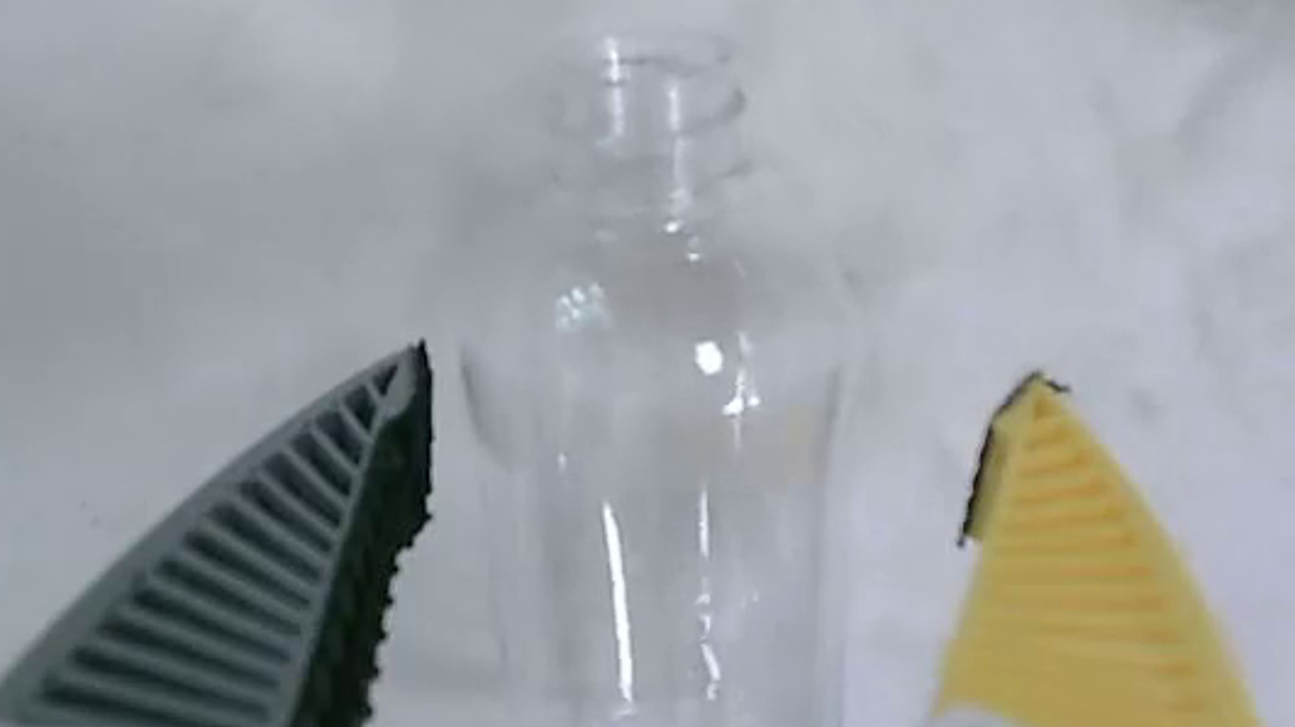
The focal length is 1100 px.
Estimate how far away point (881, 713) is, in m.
0.17
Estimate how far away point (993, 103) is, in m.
0.13
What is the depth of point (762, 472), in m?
0.14
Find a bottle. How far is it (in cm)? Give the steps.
Pixel: (657, 362)
Edges: (471, 414), (840, 414)
Size in pixels = 840 - 471 = 369 px
Real size ≈ 4.9 cm
Distance = focal length * real size / size in pixels = 1100 * 4.9 / 369 = 14.6 cm
